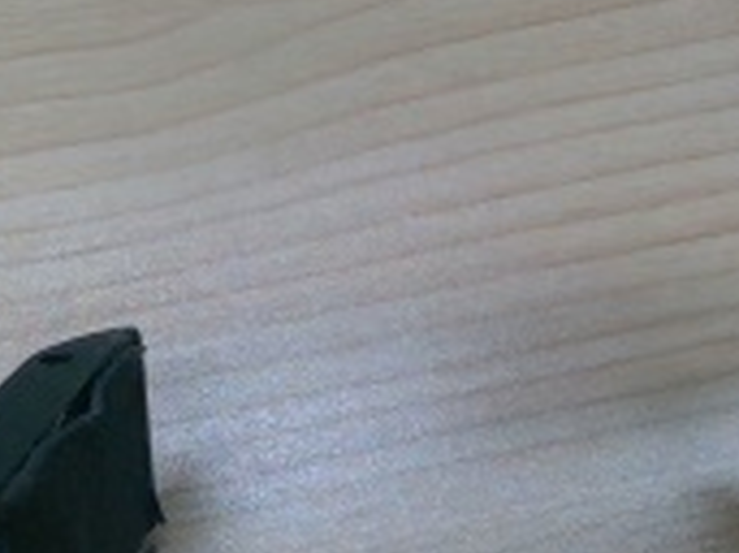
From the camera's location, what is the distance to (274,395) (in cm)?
11.2

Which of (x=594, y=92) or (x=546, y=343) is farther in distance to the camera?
(x=594, y=92)

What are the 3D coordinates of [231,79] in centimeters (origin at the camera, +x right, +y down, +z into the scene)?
(-2.0, -2.9, 13.9)

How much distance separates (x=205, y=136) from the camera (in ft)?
0.44

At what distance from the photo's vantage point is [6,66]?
141 mm

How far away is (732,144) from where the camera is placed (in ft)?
0.44

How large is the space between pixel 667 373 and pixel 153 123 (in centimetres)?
7.8

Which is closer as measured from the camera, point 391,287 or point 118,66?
point 391,287

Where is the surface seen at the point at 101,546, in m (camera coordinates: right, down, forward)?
(-0.022, 0.022, 0.077)

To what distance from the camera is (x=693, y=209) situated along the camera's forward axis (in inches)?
5.00

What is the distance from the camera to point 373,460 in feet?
0.35

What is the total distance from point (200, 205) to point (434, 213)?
0.103 ft

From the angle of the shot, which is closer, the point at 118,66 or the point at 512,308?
the point at 512,308

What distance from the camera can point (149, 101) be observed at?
5.41 inches

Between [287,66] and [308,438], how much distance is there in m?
0.06

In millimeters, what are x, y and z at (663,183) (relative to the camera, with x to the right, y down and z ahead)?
(40, -13, 129)

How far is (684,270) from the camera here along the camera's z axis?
0.12m

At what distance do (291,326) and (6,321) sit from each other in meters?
0.04

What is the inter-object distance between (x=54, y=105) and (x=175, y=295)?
0.04 metres

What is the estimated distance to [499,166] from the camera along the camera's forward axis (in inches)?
5.16
